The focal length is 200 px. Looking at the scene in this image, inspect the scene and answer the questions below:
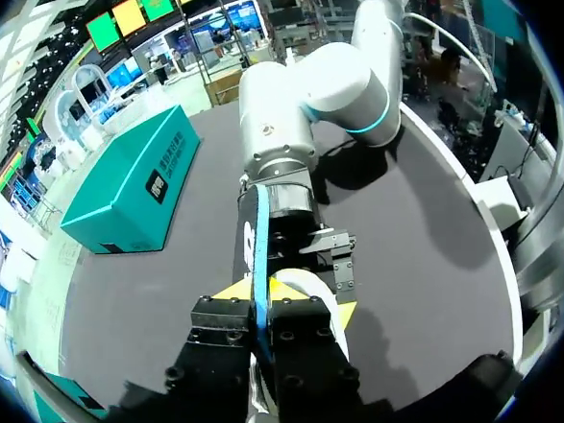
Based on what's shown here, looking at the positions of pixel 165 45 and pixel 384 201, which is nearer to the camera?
pixel 384 201

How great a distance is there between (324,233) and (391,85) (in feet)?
0.803

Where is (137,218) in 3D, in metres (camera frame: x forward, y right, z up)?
(0.289, -0.248, -0.014)

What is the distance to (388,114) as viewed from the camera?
0.775ft

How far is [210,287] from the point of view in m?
0.283

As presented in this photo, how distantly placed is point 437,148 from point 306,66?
0.358 meters

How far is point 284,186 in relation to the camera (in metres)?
0.161

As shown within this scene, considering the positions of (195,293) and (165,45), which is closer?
(195,293)

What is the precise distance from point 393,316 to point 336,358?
20.7 cm

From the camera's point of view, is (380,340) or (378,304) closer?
(380,340)

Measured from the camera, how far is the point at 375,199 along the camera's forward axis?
0.315m

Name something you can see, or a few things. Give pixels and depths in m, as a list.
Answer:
- thin blue insole (257, 253): 0.117 m

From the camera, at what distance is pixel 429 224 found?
0.264 m

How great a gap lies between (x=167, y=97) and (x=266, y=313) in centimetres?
537.3

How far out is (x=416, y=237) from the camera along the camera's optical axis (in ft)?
0.852

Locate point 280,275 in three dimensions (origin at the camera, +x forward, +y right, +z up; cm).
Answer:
(15.7, -0.1, -5.1)

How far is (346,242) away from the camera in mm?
196

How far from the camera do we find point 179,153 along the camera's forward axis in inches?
17.26
